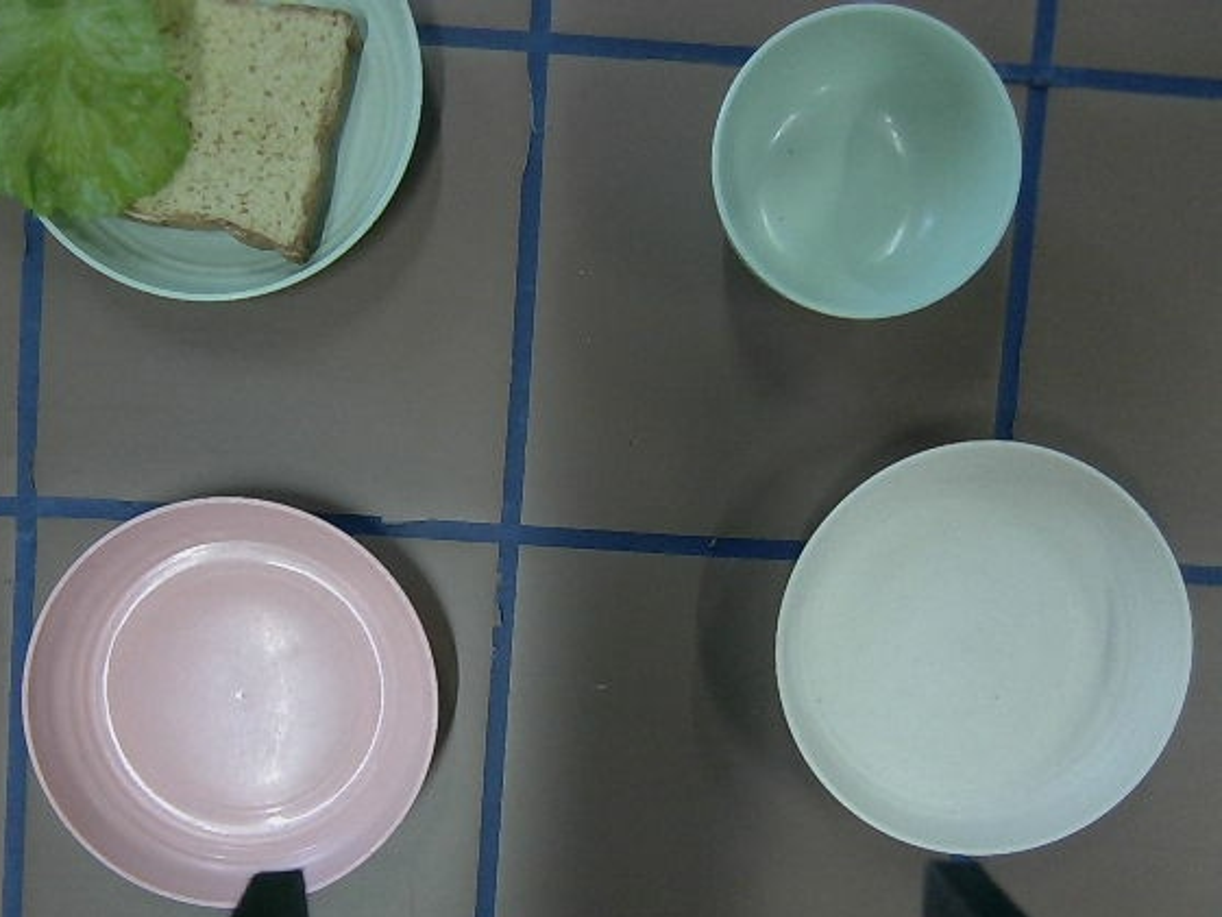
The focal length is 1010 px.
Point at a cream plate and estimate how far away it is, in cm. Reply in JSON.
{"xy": [987, 626], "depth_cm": 50.0}
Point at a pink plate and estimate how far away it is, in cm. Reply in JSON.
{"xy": [231, 687], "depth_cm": 50.9}
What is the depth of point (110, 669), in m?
0.505
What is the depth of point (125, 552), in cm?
49.7
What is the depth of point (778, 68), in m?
0.454
